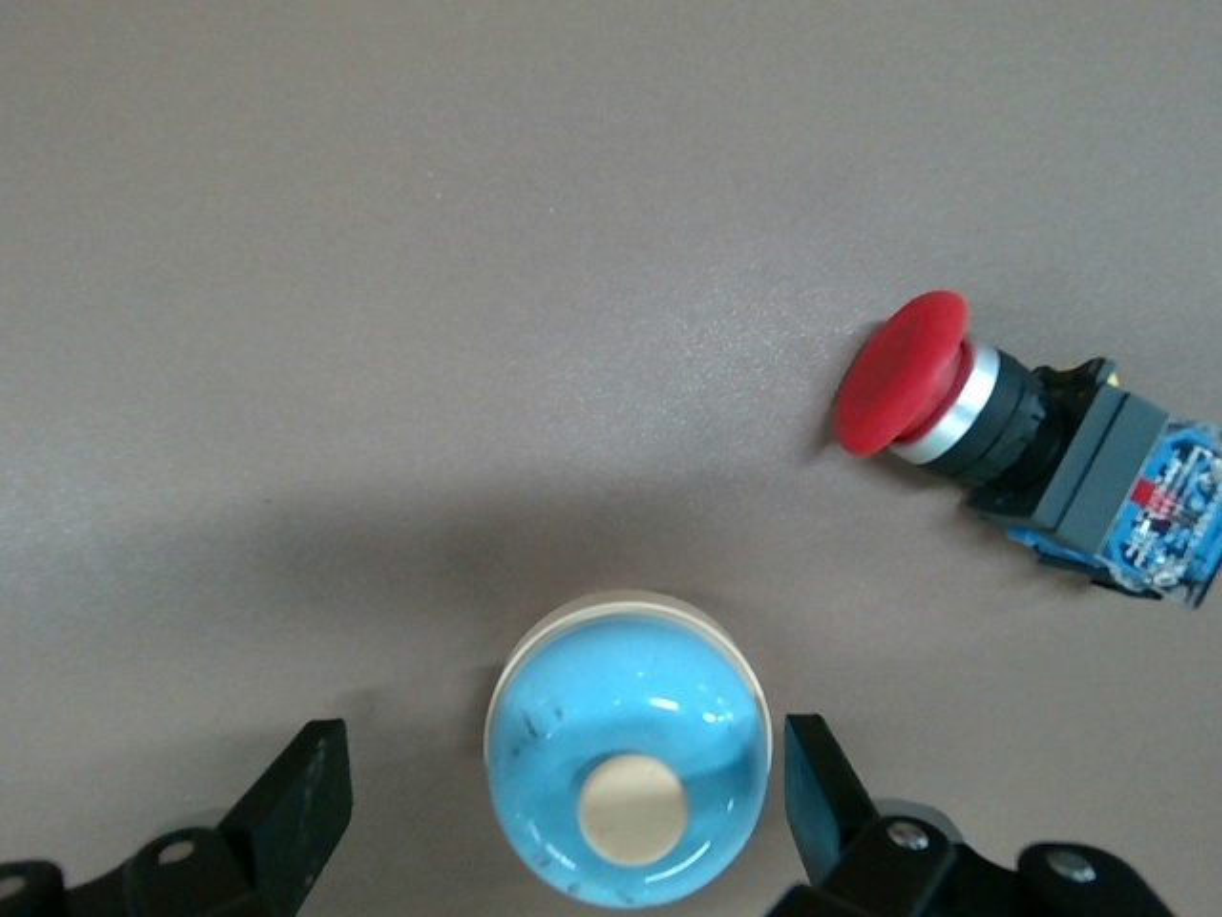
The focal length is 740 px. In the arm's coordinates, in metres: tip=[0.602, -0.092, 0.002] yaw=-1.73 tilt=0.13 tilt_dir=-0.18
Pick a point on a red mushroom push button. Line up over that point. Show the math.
Red mushroom push button: at (936, 400)
Going straight down, the gripper lands at: (566, 730)
Error right in the picture ≈ 0.074 m
Error up in the picture ≈ 0.070 m
Picture right, in the arm's axes = (cos(yaw), sin(yaw)) = (cos(-1.73), sin(-1.73)) = (-0.159, -0.987)
Picture up, in the arm's axes = (-sin(yaw), cos(yaw)) = (0.987, -0.159)
Move = error right × picture right + error up × picture up = 0.074 × (-0.159, -0.987) + 0.070 × (0.987, -0.159) = (0.057, -0.084) m
Target = tip + move = (0.602, -0.092) + (0.057, -0.084) = (0.659, -0.176) m
Distance to move = √(0.057² + (-0.084)²) = 0.102 m
Lined up before moving (within 0.02 m)? 0.102 ≥ 0.02, so no
